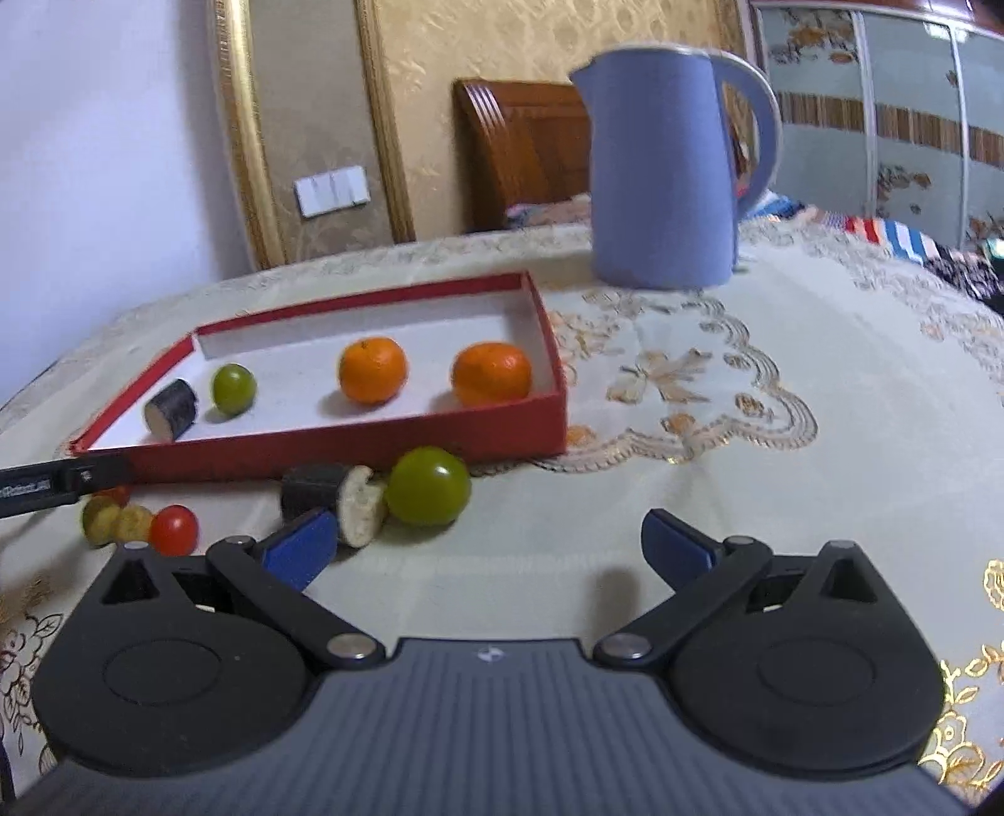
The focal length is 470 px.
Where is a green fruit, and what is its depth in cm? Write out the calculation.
Position in the image: (430, 483)
Opposite edges: (389, 476), (469, 498)
Apparent size = sqrt((469 - 389)^2 + (498 - 476)^2) = 83 px
True size ≈ 3.3 cm
Distance = focal length * true size / apparent size = 470 * 3.3 / 83 = 18.7 cm
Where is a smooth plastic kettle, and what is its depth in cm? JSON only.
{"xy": [667, 211], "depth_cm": 36.9}
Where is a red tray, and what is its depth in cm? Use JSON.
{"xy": [301, 372], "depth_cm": 33.6}
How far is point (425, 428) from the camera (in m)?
0.21
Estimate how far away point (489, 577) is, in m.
0.17
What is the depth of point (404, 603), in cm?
15.9
